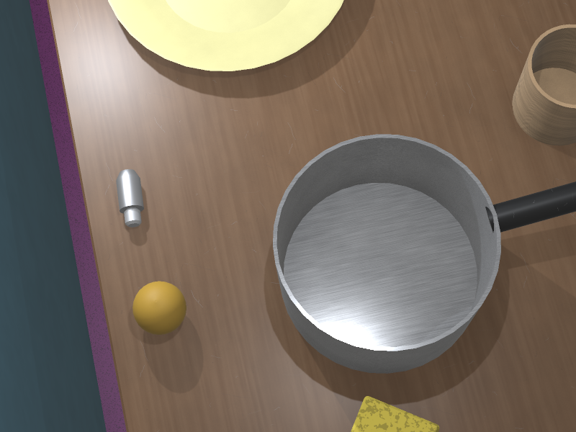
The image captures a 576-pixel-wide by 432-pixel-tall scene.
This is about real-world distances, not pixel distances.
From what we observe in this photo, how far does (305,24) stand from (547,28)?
21.5 cm

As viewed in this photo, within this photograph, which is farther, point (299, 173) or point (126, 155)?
point (126, 155)

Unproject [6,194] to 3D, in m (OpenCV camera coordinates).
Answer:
(-0.347, -0.027, 1.409)

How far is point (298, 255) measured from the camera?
946 millimetres

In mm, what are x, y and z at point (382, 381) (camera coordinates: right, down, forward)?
(76, 132, 915)

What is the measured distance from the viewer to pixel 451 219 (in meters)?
0.954

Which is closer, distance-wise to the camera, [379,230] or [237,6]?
[379,230]

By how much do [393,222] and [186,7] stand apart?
27.2 centimetres

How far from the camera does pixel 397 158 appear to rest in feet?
3.005

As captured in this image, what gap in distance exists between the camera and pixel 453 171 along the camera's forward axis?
88.7 cm

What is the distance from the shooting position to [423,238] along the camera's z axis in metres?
0.949

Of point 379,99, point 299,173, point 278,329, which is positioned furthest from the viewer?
point 379,99

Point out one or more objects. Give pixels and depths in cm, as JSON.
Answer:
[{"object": "pot", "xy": [392, 249], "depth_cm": 94.6}]

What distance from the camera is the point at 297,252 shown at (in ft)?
3.108

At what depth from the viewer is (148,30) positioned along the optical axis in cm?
100.2

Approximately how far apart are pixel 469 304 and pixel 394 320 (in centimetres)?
6.2

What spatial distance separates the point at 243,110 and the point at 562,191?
0.954 feet

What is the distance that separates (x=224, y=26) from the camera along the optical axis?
40.06 inches
